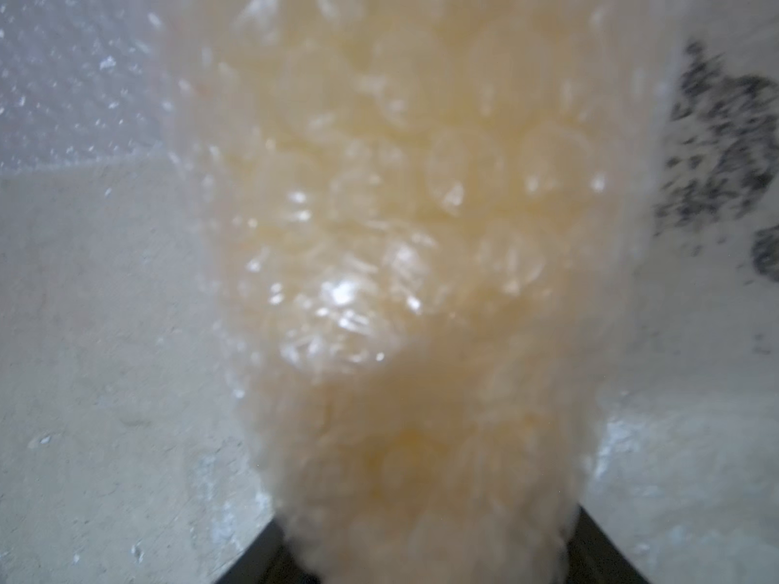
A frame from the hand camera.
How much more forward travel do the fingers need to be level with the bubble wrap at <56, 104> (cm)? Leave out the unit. 10.1
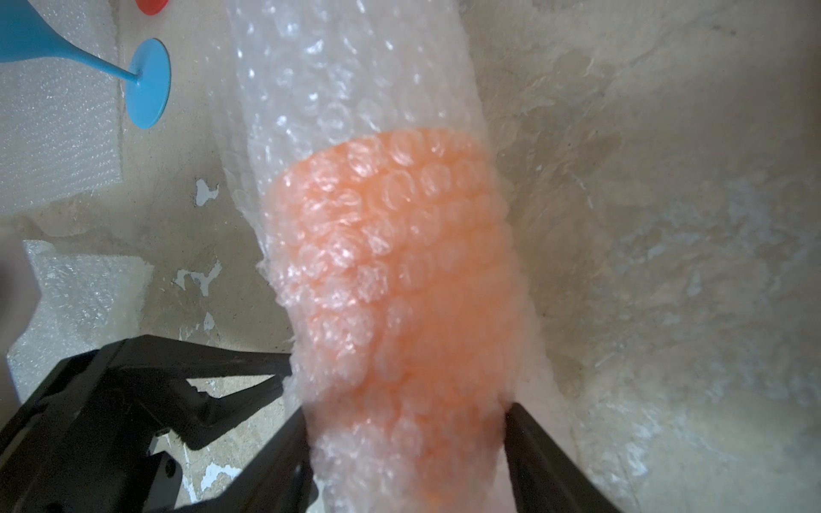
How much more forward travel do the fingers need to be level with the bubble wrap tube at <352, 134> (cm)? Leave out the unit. 1.6
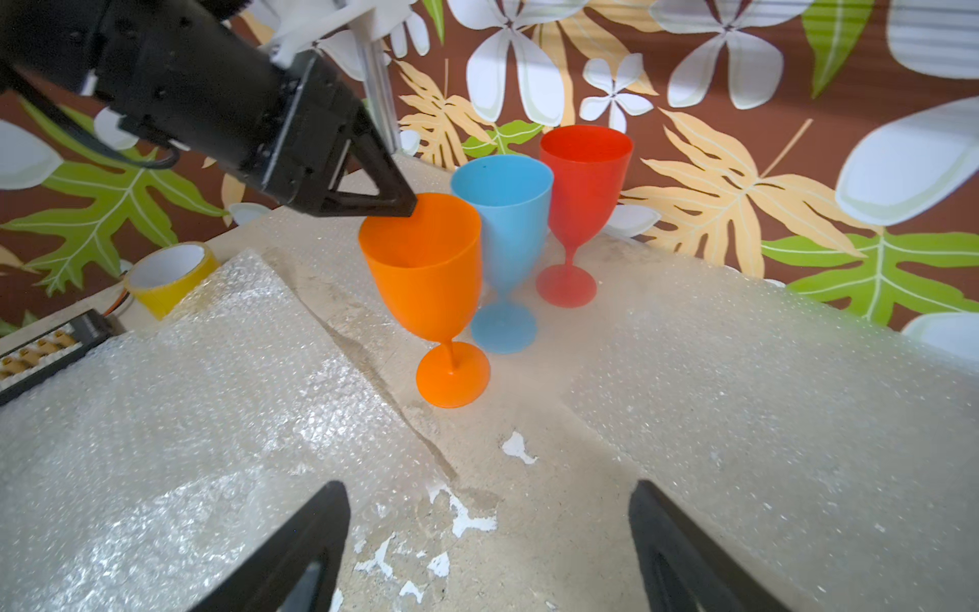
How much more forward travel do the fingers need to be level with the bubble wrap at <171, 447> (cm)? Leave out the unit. 15.9
